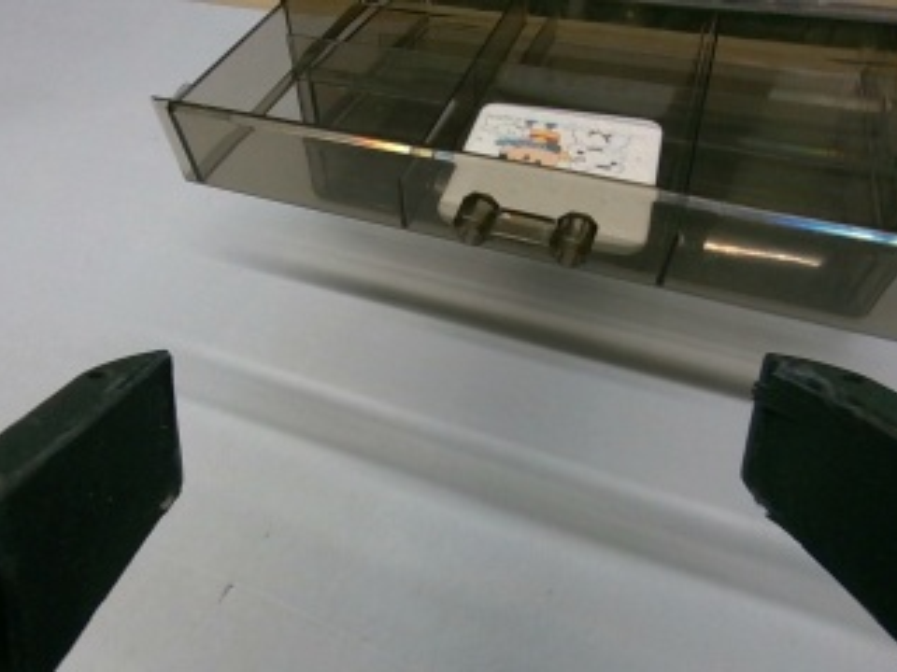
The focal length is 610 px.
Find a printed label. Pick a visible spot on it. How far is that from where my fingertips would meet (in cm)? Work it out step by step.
Where the fingertips would meet: pixel (453, 370), depth ~ 11.2 cm
Printed label: pixel (567, 138), depth ~ 18.7 cm
Ahead = object depth - fingertip depth = 18.7 - 11.2 = 7.5 cm
Right of the fingertips ~ 4.1 cm
Down from the fingertips ~ -6.7 cm
Straight-line distance = sqrt(ahead**2 + right**2 + down**2) = sqrt(7.5**2 + 4.1**2 + (-6.7)**2) = 10.9 cm
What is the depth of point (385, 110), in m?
0.233
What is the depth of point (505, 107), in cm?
20.0
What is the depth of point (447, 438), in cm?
20.7
